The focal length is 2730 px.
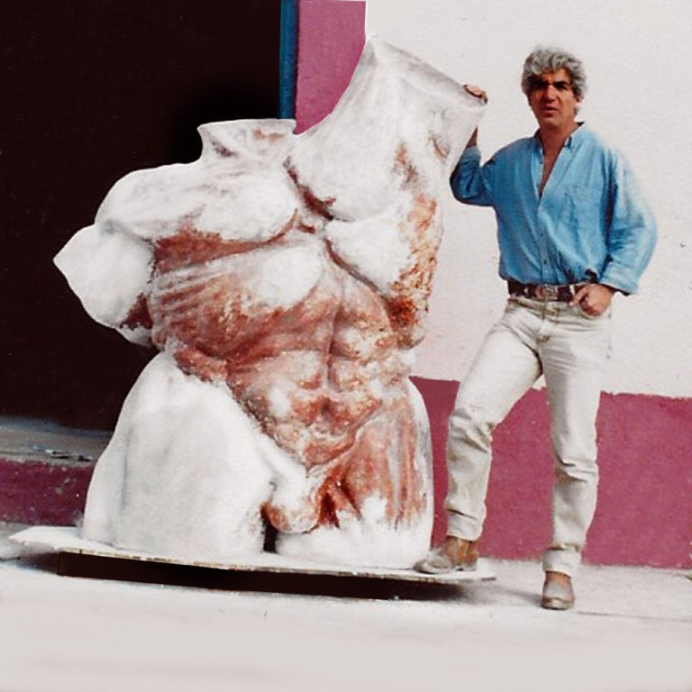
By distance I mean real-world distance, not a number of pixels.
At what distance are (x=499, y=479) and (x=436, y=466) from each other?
0.71 ft

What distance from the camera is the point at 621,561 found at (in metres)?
8.90

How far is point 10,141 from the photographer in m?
11.8

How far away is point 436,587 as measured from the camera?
8.10 meters

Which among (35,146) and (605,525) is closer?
(605,525)

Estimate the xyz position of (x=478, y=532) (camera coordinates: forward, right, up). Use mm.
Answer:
(7965, 388, -546)

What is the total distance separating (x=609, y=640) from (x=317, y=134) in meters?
1.74

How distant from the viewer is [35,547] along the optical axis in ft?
27.5

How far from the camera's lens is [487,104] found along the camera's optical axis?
8.51m

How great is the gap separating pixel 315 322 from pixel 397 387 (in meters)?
0.44

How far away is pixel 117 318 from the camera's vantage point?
800cm

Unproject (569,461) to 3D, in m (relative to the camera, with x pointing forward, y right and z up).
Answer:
(7.74, 0.63, -0.33)

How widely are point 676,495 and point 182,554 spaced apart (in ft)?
6.58

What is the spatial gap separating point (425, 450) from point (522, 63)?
1.42 meters

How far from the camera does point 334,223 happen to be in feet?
25.4

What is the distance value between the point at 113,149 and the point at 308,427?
4.09m

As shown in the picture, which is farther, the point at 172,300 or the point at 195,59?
the point at 195,59

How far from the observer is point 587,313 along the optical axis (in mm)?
7680

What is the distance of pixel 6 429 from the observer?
10.6 metres

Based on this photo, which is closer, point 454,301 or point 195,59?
point 454,301

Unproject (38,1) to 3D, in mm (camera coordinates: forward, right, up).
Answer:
(11607, -1310, 1467)
